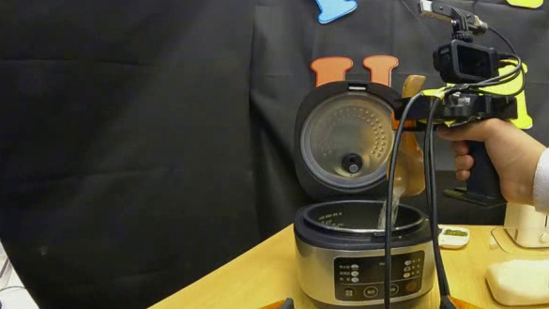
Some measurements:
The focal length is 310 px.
> Which has the larger distance to the camera, point <237, 180> or point <405, 66>?
My answer is point <237, 180>.
> What distance separates point <205, 111> from the camera in inches?
Estimated at 41.4 inches.
> Estimate the camera's range to point <483, 63>. Give it in inches.
9.9 inches.
> I'd like the distance from the camera to point <169, 278>. Give it in inches.
It's about 35.0 inches away.
> Please compare point <206, 26> and point <445, 228> and say which is nearer to the camera.
Point <445, 228> is closest.
> I'd like to know the distance between point <169, 278> and point <445, 228>. Give it in inches.
About 35.4 inches.
